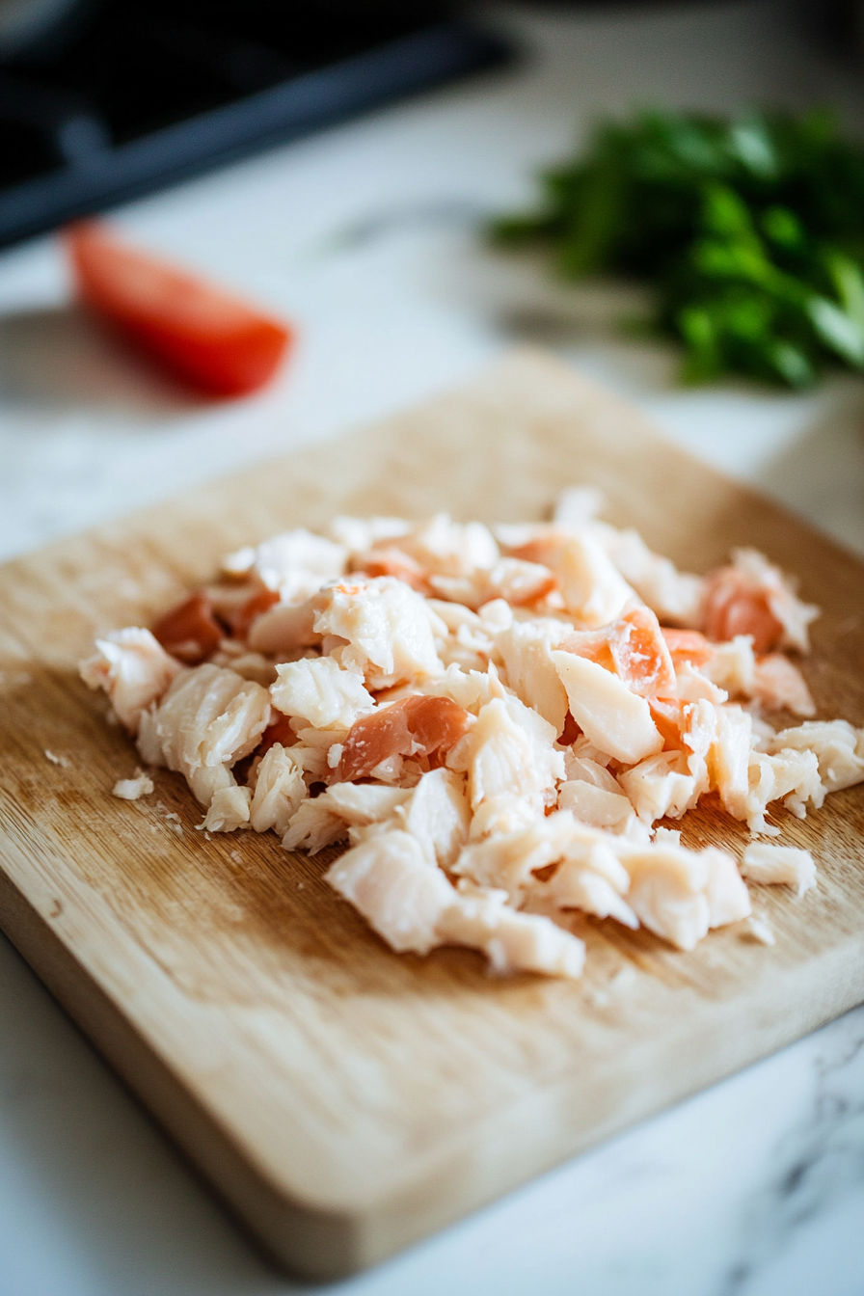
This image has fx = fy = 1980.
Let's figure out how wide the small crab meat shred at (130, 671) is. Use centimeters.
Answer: Approximately 1.9 centimeters
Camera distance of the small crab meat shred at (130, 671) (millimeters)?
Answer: Approximately 385 millimeters
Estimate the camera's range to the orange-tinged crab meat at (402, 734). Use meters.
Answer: Approximately 0.360 meters
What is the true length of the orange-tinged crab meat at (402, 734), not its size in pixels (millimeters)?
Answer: Approximately 25 millimeters
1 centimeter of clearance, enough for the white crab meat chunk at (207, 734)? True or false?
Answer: False
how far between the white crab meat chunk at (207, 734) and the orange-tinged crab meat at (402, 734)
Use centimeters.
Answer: Approximately 3.7 centimeters
